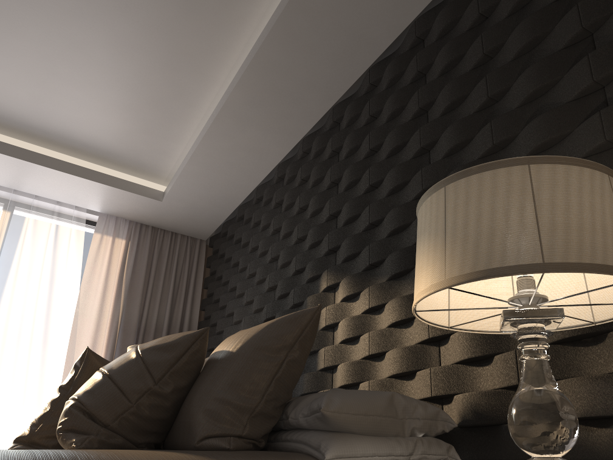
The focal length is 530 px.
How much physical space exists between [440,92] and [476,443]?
4.48 ft

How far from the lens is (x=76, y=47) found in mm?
3111

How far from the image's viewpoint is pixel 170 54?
10.2 feet

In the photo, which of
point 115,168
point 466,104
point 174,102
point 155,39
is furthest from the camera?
point 115,168

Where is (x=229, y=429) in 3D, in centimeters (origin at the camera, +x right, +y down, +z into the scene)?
(-23, 60, 167)

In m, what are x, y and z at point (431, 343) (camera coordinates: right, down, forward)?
(0.45, 0.42, 1.92)

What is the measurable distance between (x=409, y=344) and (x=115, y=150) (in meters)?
2.94

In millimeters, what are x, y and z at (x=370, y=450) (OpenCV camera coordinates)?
(180, 615, 1487)

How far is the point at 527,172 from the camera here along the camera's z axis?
91 cm

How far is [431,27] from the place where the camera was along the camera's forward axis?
2.36 metres

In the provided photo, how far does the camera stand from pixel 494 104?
6.17 ft

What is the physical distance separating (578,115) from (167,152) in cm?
319

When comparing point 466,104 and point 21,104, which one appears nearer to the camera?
point 466,104

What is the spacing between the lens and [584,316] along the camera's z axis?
3.78ft

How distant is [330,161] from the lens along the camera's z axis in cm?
307

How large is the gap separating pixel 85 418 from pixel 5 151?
111 inches

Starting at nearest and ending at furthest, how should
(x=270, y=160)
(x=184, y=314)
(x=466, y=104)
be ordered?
(x=466, y=104), (x=270, y=160), (x=184, y=314)

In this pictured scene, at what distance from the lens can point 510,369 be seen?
4.96 ft

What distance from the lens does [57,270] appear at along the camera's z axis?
442 centimetres

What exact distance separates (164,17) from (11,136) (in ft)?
6.06

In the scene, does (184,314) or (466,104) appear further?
(184,314)

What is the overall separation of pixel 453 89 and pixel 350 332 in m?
1.14

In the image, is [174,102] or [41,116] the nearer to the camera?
[174,102]
